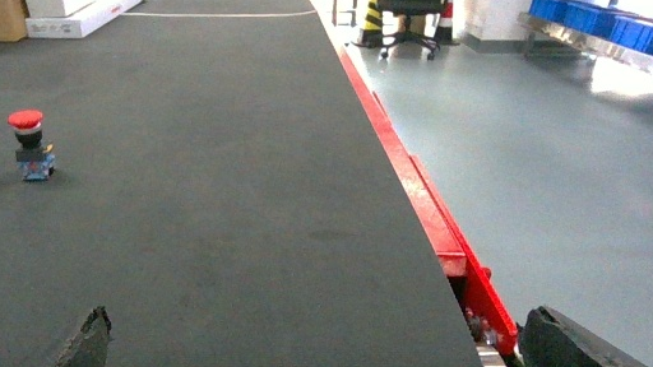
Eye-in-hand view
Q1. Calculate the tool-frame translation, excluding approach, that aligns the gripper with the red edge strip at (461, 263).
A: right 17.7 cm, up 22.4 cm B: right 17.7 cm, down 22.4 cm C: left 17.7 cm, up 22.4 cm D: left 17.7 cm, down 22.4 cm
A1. B: right 17.7 cm, down 22.4 cm

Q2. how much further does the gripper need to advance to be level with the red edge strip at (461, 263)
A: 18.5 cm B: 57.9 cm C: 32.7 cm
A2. C: 32.7 cm

